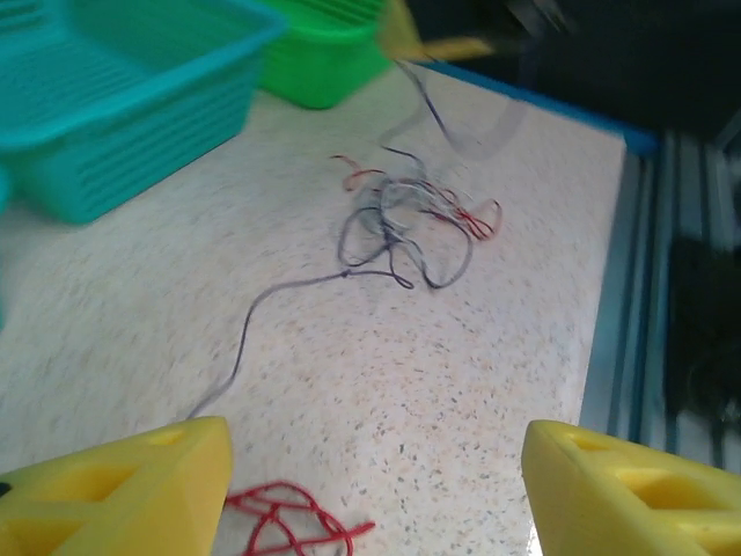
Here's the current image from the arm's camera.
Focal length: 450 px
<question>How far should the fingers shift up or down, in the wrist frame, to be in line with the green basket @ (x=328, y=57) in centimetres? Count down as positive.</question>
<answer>-7</answer>
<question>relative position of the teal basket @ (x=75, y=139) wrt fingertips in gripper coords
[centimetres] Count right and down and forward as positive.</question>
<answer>(-19, -2, 21)</answer>
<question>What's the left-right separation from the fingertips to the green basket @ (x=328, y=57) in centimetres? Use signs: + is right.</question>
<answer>-5</answer>
